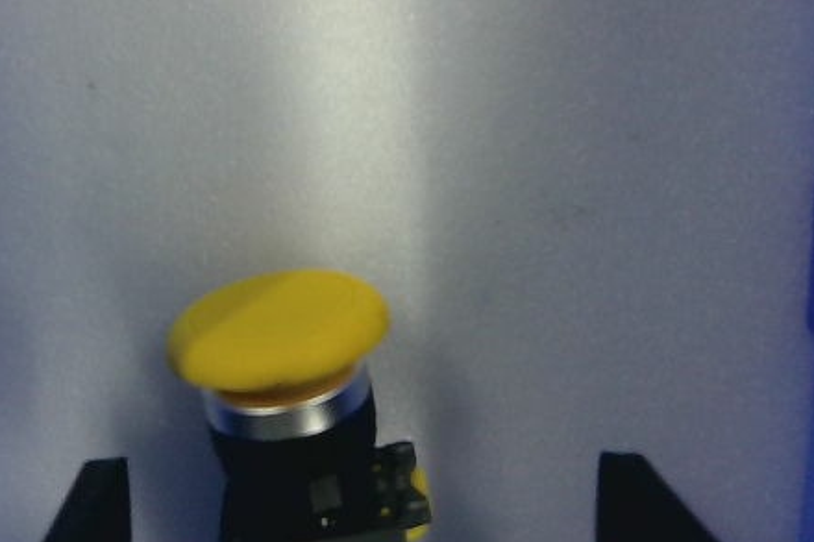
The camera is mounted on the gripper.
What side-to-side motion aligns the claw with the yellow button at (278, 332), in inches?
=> 0.6 in left, roughly.
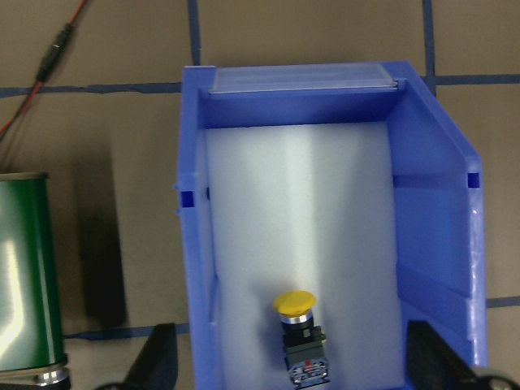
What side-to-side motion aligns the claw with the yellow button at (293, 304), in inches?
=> 0.6 in right, roughly.
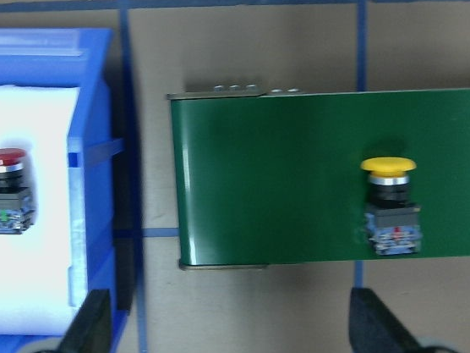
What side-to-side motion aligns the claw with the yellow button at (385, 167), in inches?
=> 5.5 in right, roughly.
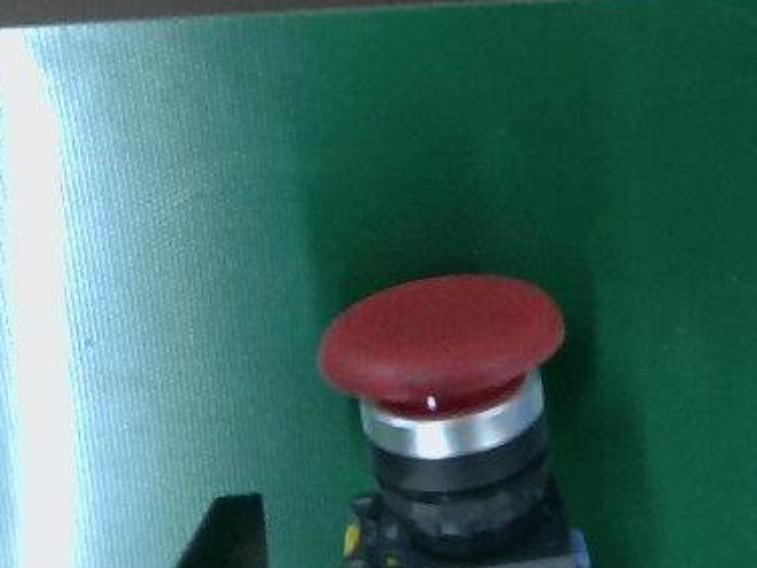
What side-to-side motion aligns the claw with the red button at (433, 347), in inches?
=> 0.7 in left, roughly.
